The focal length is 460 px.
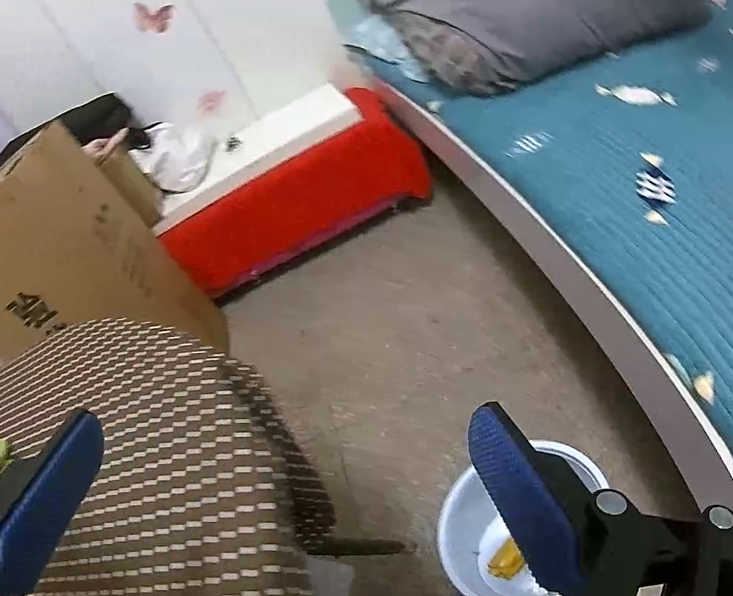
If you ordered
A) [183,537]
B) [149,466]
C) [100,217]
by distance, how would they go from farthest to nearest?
[100,217], [149,466], [183,537]

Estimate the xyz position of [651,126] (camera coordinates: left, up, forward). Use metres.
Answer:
(-0.548, 0.303, 0.685)

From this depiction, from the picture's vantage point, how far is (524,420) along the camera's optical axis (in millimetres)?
905

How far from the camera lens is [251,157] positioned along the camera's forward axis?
1259 millimetres

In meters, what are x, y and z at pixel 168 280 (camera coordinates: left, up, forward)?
(0.530, 0.046, 1.146)

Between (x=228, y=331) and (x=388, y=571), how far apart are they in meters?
0.904

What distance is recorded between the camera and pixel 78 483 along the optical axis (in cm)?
7.9

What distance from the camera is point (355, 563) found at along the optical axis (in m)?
0.823

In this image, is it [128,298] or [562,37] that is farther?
[128,298]

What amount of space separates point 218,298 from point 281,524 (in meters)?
1.361

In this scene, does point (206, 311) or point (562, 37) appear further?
point (206, 311)

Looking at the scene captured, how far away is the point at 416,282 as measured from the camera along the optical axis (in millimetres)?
1266

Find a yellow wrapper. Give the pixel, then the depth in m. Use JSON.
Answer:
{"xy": [506, 557], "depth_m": 0.691}

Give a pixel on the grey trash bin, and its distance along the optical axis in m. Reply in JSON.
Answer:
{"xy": [477, 535], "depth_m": 0.719}

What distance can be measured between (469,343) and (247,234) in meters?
0.703

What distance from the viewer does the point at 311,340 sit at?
1263 millimetres

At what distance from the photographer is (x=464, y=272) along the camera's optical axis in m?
1.223

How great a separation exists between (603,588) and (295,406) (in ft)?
3.707

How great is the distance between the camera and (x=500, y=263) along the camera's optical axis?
119.2 cm
